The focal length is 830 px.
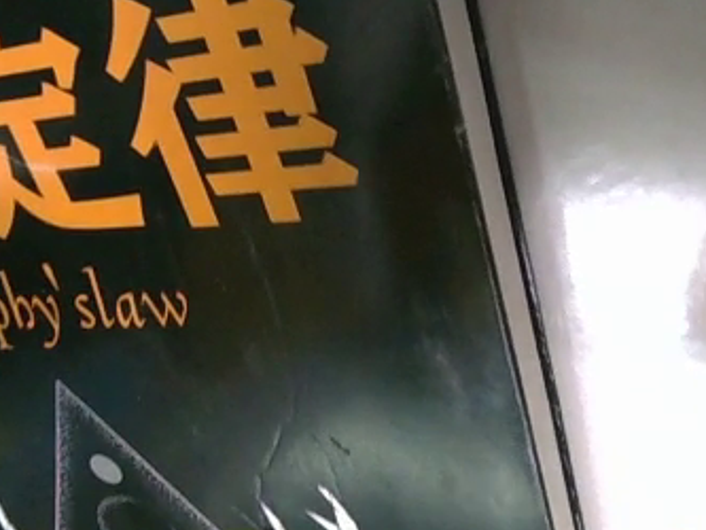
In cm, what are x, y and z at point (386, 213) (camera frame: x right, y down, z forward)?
(0.4, -0.6, 10.2)

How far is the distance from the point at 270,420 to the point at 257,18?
5.5cm

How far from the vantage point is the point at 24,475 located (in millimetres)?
146

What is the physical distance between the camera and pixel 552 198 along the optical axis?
0.101 m

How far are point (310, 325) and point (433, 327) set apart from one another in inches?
0.64

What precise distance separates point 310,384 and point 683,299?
0.051 meters

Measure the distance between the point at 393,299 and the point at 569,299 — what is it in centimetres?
2.3

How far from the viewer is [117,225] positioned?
0.366 ft

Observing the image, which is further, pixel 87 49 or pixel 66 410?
pixel 66 410

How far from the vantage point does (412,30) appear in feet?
0.312

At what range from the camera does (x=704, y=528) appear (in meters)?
0.118

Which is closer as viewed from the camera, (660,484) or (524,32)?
(524,32)

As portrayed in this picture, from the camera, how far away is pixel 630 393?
0.111 meters

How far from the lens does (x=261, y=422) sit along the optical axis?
0.395 feet

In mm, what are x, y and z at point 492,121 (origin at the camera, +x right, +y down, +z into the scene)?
(17, -17, 99)

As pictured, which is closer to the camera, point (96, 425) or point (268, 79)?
point (268, 79)

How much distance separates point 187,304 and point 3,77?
0.035 metres

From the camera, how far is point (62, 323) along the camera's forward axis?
0.122 m

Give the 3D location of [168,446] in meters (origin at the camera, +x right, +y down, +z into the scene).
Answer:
(-0.027, 0.027, 0.128)

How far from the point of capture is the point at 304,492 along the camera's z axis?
125 millimetres
